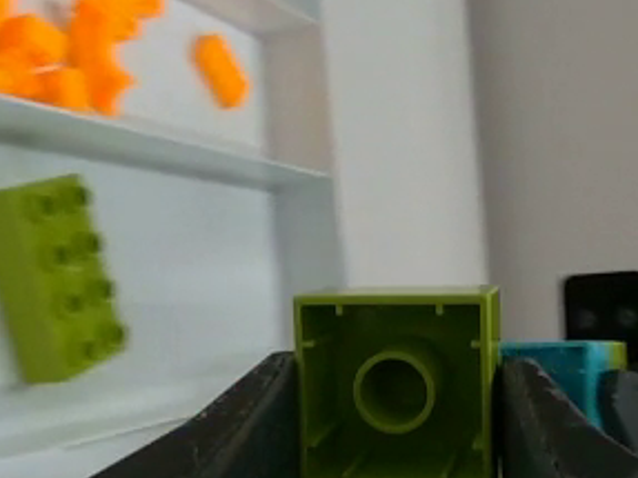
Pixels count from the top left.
### How far does the camera sit from pixel (474, 116)? Measure in millimetres. Return JSON.
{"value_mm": 800}

### I want to know how far pixel (105, 70) is from the camera. Measure in millimetres. Return JSON.
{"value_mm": 328}

### Depth of pixel (374, 396) from the viewer? Measure in millimetres. Return JSON.
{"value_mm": 147}

### Q: distance between pixel (396, 434) and pixel (374, 396)? Measure in millimetres. Return JSON.
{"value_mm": 8}

